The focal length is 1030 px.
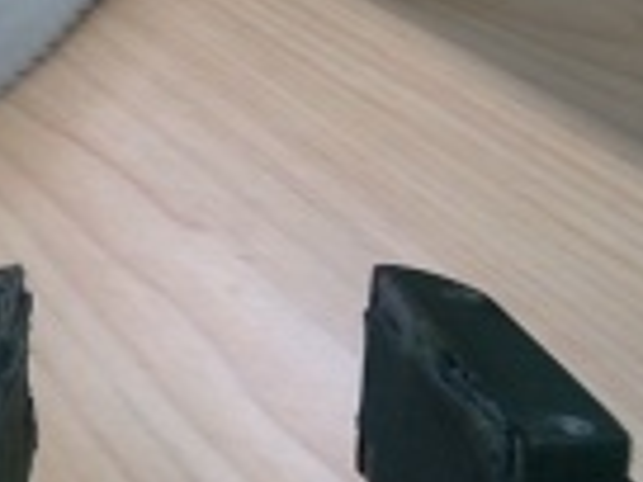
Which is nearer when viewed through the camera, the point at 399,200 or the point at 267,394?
the point at 267,394

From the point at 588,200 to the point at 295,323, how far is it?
6.0 centimetres

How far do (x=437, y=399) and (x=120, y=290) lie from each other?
0.131 metres

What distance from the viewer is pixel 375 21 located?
9.50 inches

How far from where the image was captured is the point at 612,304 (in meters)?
0.197

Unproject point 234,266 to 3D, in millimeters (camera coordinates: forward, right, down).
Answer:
(210, -18, 5)

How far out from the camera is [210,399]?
0.194m

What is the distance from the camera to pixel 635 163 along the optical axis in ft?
0.701

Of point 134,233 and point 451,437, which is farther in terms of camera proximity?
point 134,233

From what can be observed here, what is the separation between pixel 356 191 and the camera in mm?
217

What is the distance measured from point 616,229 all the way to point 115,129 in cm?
10.7

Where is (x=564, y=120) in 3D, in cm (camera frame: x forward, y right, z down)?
(22.1, 4.7, -2.4)

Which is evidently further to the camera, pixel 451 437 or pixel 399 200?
pixel 399 200

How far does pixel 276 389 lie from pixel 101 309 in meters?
0.041

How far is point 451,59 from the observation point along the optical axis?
23.3 cm

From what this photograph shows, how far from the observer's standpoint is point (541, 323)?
197 mm

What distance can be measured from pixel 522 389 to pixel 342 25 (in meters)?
0.171

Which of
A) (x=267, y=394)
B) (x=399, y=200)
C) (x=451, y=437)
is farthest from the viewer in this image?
(x=399, y=200)

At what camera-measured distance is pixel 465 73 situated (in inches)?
9.07

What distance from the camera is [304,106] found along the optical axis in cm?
23.0

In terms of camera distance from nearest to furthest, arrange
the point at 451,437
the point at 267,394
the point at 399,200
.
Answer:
the point at 451,437 < the point at 267,394 < the point at 399,200

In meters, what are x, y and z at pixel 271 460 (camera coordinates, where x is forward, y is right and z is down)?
(0.186, -0.009, 0.040)

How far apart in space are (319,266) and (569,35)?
75mm
